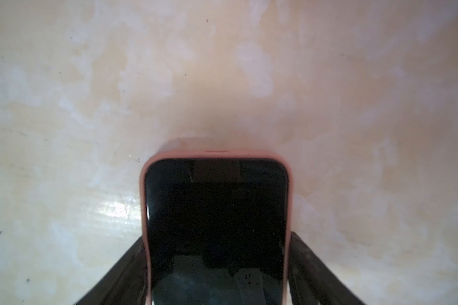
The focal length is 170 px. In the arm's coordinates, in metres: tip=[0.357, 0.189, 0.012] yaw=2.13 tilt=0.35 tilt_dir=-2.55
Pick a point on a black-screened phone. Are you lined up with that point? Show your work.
Black-screened phone: pixel (216, 211)
Where the gripper would land: (215, 242)
Gap right in the picture ~ 0.001 m
Gap up in the picture ~ 0.022 m
Picture right, in the arm's axes = (cos(yaw), sin(yaw)) = (cos(2.13), sin(2.13)) = (-0.531, 0.848)
Picture up, in the arm's axes = (-sin(yaw), cos(yaw)) = (-0.848, -0.531)
Move = gap right * picture right + gap up * picture up = 0.001 * (-0.531, 0.848) + 0.022 * (-0.848, -0.531) = (-0.019, -0.011) m
Goal = tip + move = (0.357, 0.189) + (-0.019, -0.011) = (0.338, 0.178) m
Length of the move = sqrt((-0.019)**2 + (-0.011)**2) = 0.022 m
Lined up (within 0.02 m)? 0.022 >= 0.02, so no
